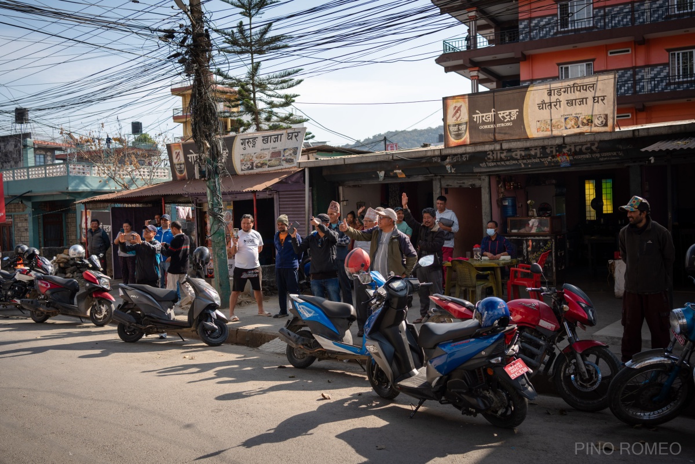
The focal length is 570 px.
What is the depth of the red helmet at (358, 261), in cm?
602.0
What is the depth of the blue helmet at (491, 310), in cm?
478.1
